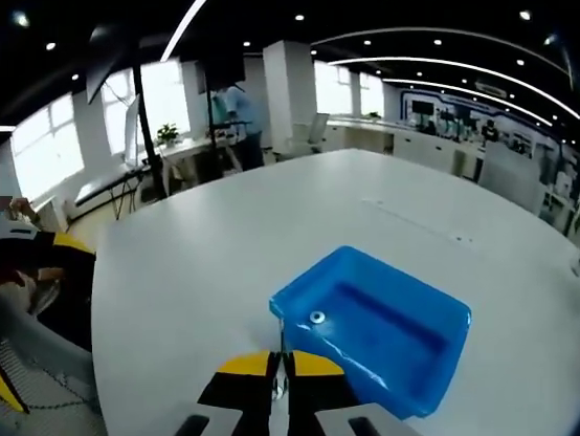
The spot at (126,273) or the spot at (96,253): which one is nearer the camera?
the spot at (126,273)
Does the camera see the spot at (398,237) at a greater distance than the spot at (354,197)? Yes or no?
no
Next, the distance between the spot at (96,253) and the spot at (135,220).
14.8 centimetres
